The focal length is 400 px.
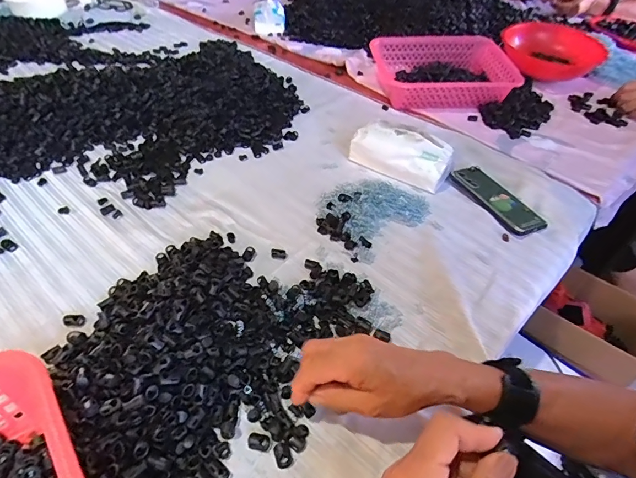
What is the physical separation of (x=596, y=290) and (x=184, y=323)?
0.996 meters

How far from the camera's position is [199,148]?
709 mm

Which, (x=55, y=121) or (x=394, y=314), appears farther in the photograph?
(x=55, y=121)

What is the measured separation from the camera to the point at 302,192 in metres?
0.647

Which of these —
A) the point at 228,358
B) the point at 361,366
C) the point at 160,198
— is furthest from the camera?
the point at 160,198

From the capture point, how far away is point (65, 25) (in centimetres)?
106.7

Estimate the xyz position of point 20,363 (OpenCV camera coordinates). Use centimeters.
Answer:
(-24.5, 10.2, 33.1)

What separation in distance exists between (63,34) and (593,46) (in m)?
1.407

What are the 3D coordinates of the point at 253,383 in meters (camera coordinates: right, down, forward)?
(-0.065, 0.147, 0.408)

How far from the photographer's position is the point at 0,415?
1.171ft

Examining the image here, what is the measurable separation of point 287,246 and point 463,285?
0.243 metres

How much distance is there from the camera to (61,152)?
67.2 centimetres

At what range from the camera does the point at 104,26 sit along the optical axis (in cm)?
109.9

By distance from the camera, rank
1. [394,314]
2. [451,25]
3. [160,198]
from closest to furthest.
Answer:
[394,314] → [160,198] → [451,25]

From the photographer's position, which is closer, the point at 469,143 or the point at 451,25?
the point at 469,143

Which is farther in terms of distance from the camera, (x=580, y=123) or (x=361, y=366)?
(x=580, y=123)

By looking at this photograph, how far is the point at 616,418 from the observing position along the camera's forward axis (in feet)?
1.132

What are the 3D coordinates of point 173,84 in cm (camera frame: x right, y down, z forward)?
(-27.7, -29.5, 77.0)

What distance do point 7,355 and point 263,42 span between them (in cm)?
96.6

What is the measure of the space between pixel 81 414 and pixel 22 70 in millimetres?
891

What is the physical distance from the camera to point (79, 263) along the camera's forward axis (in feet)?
1.723

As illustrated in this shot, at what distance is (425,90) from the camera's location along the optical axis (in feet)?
2.719

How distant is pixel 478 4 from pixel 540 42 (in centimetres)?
20.2
